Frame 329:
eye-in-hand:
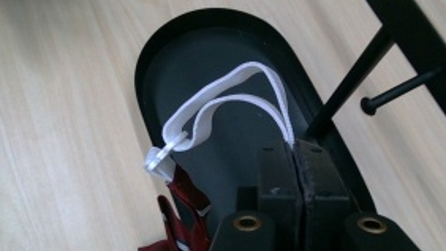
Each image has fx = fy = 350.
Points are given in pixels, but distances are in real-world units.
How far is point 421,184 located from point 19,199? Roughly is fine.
~0.37 meters
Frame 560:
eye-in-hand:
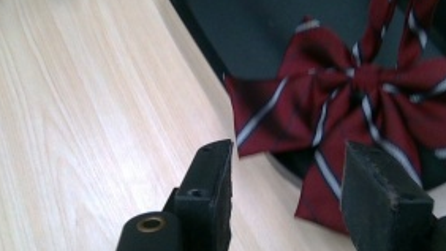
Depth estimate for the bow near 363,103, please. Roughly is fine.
~0.20 meters
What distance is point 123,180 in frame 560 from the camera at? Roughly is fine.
~0.25 meters
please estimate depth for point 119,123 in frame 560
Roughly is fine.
~0.27 meters
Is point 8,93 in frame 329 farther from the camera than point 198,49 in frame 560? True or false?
true
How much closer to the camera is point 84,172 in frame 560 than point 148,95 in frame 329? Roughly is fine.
0.09 meters
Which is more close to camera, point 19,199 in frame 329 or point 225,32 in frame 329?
point 19,199 in frame 329
